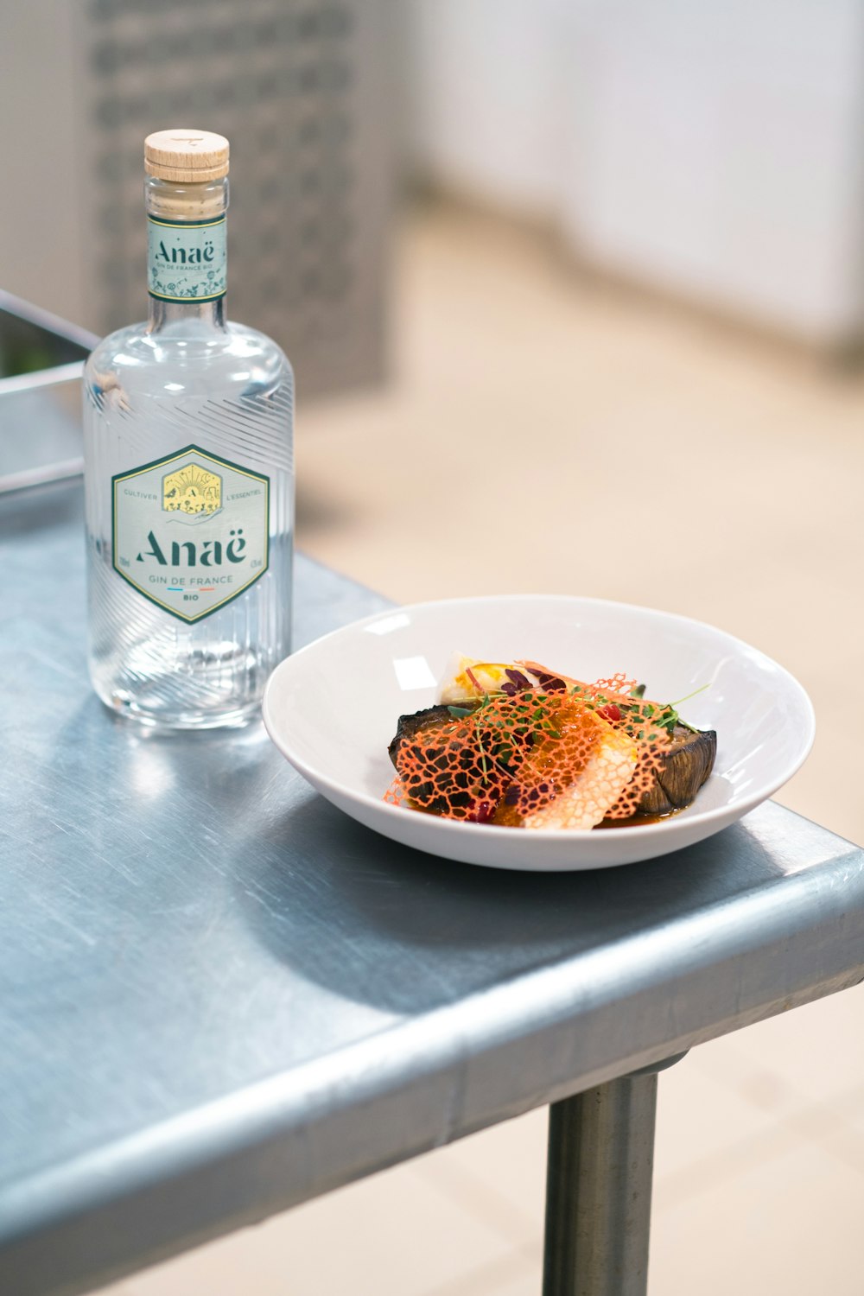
longest dimension the bowl rim
A rough figure will do. Don't use digits.
Two hundred thirteen millimetres.
How long is the glass gin bottle, measured along its longest visible side? A rough figure will do. Don't use digits.
Two hundred fifty-six millimetres.
For my lab report, what is the width of the glass gin bottle? A rough figure will do. Don't use digits.
Eighty-seven millimetres.
Looking at the picture, what's the actual width of the orange lace tuile? A rough figure will do. Don't use digits.
Sixty-five millimetres.
Okay, and how long is the wooden cork stopper? A rough figure will do. Don't use digits.
Thirty-three millimetres.
What is the true length of the orange lace tuile, not its size in pixels? A rough figure will do. Don't use digits.
One hundred fifteen millimetres.
